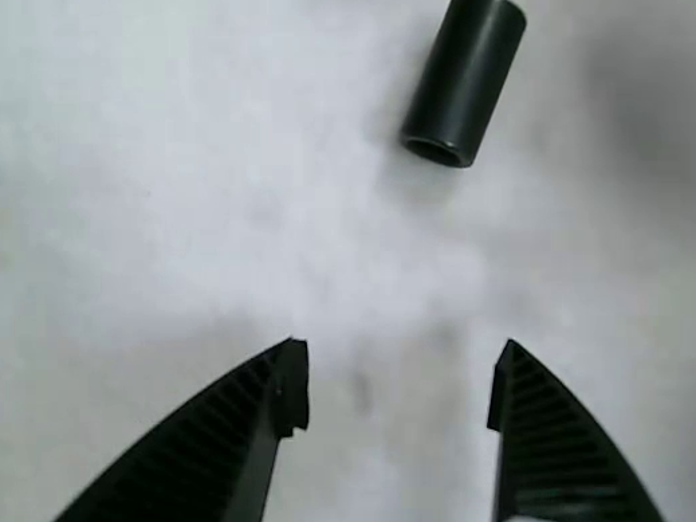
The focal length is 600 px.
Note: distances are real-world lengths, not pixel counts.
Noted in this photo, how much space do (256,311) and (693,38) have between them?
0.12 m

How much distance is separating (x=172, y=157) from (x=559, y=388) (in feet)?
0.35

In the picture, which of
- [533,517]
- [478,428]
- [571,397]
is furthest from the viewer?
[478,428]

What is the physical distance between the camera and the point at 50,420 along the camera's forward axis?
0.15m

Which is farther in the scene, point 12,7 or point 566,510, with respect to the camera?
point 12,7

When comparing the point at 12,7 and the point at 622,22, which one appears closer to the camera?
the point at 622,22

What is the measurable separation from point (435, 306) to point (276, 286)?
0.127ft

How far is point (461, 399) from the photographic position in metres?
0.14

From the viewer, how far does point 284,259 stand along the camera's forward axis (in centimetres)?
14.8

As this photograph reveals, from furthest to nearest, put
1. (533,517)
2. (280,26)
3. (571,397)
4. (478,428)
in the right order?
(280,26) → (478,428) → (571,397) → (533,517)

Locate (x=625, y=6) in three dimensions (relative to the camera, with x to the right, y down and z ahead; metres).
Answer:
(0.065, -0.060, 0.145)

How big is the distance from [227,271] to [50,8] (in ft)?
0.30

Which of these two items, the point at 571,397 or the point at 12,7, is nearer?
the point at 571,397

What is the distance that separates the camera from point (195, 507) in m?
0.08

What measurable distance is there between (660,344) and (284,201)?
9.2 cm

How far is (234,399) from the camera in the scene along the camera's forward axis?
11.0cm

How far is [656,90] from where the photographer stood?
14.2 centimetres

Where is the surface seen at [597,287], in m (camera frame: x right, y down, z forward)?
(0.056, 0.006, 0.138)

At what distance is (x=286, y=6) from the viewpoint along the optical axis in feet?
0.52

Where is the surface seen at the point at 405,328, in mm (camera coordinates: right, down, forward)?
(14, 16, 142)

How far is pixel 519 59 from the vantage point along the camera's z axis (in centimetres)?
14.7

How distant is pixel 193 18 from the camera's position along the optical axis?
0.16 meters
